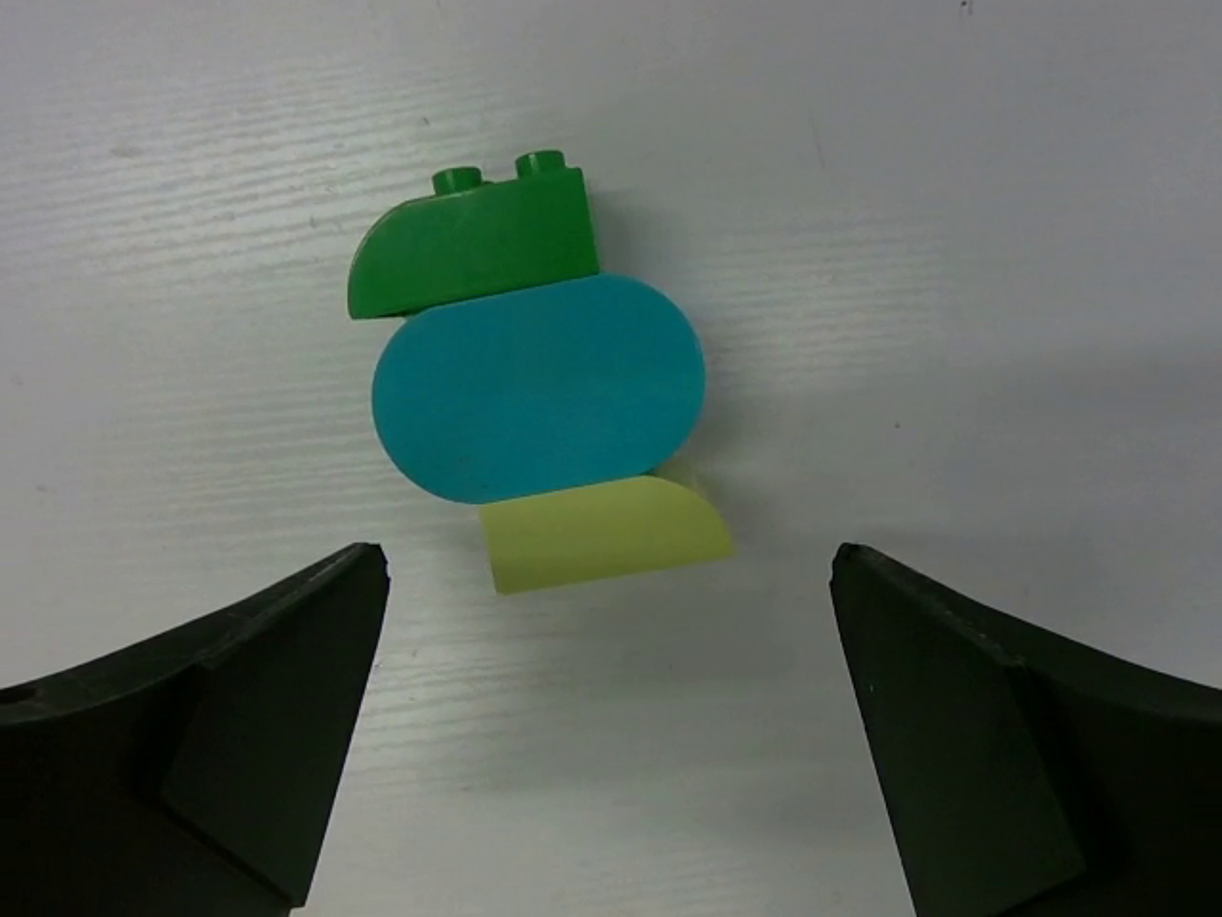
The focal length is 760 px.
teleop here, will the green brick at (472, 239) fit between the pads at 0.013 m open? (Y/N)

N

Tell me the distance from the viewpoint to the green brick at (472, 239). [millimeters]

approximately 134 mm

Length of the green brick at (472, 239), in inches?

approximately 1.7 in

